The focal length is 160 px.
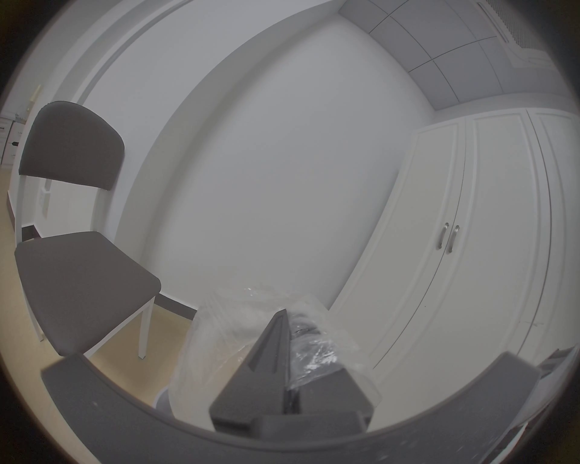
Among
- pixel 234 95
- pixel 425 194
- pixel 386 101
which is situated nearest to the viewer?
pixel 425 194

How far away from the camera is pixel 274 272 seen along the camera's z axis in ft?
2.931

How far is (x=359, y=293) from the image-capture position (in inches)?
27.20

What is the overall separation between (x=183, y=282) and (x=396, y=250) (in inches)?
43.78

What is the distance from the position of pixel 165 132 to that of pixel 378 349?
114.5 centimetres

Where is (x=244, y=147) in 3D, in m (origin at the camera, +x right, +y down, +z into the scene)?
(-0.232, -0.437, 0.725)

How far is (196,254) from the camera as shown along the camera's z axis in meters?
0.748

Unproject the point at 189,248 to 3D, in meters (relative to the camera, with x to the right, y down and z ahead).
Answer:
(-0.527, 0.084, 0.734)

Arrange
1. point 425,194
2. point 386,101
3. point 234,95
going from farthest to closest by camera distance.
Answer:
point 386,101, point 234,95, point 425,194

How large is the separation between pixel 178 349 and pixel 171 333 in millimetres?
104

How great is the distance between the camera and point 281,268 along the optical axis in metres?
0.901

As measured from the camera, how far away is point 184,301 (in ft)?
2.510

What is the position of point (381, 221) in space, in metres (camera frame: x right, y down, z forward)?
(0.500, -0.060, 0.770)

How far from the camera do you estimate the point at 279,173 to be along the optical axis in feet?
2.623

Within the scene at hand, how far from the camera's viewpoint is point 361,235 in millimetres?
1029

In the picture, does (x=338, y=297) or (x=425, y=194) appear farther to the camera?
(x=338, y=297)

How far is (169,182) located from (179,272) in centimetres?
48.4

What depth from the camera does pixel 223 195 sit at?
2.435 feet

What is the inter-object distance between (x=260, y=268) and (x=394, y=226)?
74.7 centimetres

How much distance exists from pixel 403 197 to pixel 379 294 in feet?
1.679

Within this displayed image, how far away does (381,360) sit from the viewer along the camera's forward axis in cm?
42.5

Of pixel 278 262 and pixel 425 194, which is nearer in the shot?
pixel 425 194
